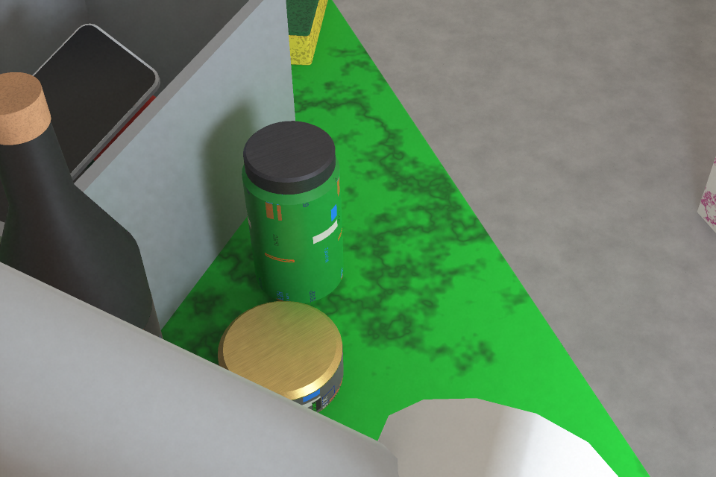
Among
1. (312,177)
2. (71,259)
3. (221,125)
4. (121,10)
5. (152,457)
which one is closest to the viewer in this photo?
(152,457)

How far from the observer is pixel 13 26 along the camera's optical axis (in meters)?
0.756

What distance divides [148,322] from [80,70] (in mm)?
223

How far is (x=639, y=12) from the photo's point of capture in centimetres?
256.7

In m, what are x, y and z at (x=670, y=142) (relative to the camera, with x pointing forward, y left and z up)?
(2.212, -0.705, 0.217)

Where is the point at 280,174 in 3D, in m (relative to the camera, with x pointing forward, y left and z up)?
(0.642, 0.051, 0.042)

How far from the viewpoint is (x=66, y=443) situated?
0.880 feet

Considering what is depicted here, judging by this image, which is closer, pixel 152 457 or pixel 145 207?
pixel 152 457

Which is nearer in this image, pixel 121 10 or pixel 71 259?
pixel 71 259

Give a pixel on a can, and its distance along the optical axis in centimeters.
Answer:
(286, 352), 65.9 centimeters

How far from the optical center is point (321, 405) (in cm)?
66.0

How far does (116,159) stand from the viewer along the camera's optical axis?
59.6 cm

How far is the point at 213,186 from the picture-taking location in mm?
726

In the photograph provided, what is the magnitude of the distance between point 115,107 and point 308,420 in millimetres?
432

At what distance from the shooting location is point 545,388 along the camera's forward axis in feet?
2.224

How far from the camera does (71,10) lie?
2.671ft

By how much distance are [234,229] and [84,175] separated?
0.211 metres
